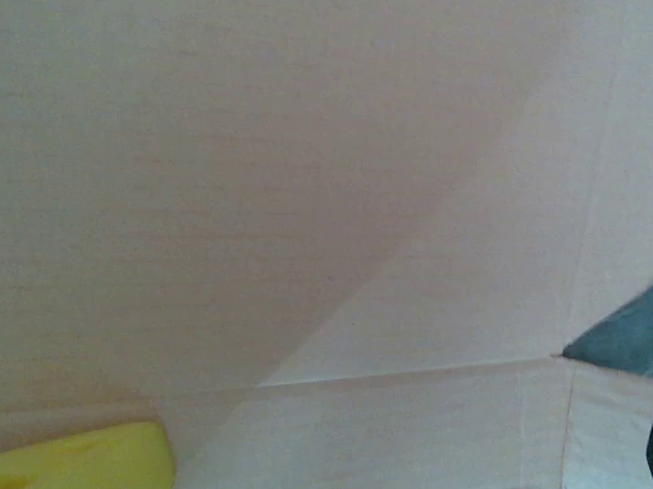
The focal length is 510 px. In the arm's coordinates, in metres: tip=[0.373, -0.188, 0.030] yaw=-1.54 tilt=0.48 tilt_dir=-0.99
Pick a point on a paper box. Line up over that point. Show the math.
Paper box: pixel (324, 190)
Spot straight below the gripper: (371, 390)
Gap right in the picture: about -0.009 m
Gap up in the picture: about 0.044 m
Picture right, in the arm's axes = (cos(yaw), sin(yaw)) = (cos(-1.54), sin(-1.54)) = (0.031, -1.000)
Picture up, in the arm's axes = (-sin(yaw), cos(yaw)) = (1.000, 0.031)
Move = gap right * picture right + gap up * picture up = -0.009 * (0.031, -1.000) + 0.044 * (1.000, 0.031) = (0.044, 0.010) m
New position = tip + move = (0.373, -0.188) + (0.044, 0.010) = (0.417, -0.178) m
Distance to move = sqrt(0.044^2 + 0.010^2) = 0.045 m
Lined up before the move (within 0.02 m)? 0.045 >= 0.02, so no
